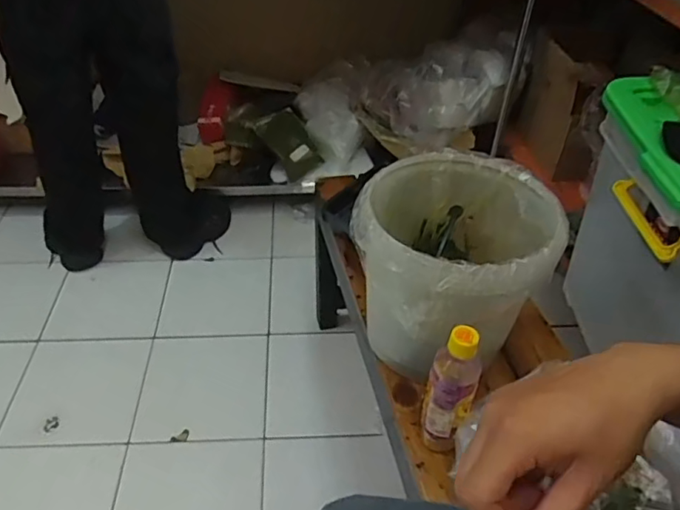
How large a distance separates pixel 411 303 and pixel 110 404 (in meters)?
1.01

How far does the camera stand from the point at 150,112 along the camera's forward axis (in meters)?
1.51

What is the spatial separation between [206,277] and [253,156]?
468mm

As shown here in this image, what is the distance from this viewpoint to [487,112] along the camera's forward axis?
1.76 meters

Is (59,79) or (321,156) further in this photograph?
(321,156)

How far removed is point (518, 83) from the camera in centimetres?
169.2

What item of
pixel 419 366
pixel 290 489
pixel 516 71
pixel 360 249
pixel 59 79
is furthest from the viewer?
pixel 516 71

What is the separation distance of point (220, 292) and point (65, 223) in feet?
1.75

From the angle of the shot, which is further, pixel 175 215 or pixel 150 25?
pixel 175 215

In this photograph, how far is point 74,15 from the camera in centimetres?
120.7

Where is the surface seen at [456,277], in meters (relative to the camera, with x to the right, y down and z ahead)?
(0.129, 0.025, 0.615)

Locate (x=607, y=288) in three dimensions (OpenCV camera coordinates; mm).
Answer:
(570, 71, 1195)

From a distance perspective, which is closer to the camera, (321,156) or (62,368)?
(62,368)

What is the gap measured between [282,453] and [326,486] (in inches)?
4.74

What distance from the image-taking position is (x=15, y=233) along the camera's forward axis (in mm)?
1797

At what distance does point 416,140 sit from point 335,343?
0.72 metres

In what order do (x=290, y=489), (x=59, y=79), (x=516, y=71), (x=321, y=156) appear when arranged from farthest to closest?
(x=321, y=156) > (x=516, y=71) > (x=59, y=79) > (x=290, y=489)

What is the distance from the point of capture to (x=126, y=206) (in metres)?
1.71

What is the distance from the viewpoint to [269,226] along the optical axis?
5.945 feet

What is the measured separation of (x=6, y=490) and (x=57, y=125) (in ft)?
3.09

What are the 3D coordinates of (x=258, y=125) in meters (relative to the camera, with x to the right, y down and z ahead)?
(-0.275, -0.436, 1.824)

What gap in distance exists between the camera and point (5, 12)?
1.19 metres

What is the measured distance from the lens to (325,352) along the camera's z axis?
148.7 cm
